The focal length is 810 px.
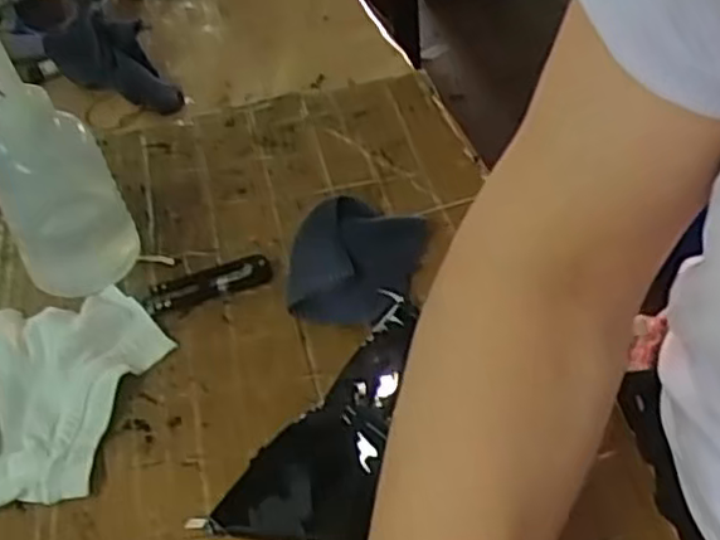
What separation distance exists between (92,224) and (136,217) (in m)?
0.052

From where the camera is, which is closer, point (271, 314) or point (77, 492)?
point (77, 492)

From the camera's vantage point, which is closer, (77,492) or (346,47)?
(77,492)

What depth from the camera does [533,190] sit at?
28.4cm

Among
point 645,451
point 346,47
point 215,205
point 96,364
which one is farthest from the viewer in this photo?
point 346,47

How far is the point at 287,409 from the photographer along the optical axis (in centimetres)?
41.3

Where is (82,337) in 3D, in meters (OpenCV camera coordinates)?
(-0.145, 0.036, 0.426)

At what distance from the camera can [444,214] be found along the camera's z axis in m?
0.493

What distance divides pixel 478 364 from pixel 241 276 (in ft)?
0.712

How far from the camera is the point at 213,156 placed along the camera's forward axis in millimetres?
543

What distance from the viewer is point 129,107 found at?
1.998 ft

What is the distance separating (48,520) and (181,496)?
61 millimetres

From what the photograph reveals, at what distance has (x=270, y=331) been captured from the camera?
0.440 m

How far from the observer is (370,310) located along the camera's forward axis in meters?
0.440

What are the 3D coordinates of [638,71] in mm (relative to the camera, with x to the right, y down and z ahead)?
(74, -53, 216)

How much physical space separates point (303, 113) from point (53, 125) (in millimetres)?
193

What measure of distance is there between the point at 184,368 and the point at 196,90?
320 mm

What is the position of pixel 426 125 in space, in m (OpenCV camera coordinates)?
(0.045, -0.099, 0.554)

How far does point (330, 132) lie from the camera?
1.823ft

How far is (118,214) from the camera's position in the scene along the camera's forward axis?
47.5 cm

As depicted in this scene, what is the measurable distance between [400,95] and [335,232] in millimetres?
153

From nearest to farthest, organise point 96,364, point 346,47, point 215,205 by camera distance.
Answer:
point 96,364, point 215,205, point 346,47

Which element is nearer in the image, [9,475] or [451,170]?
[9,475]
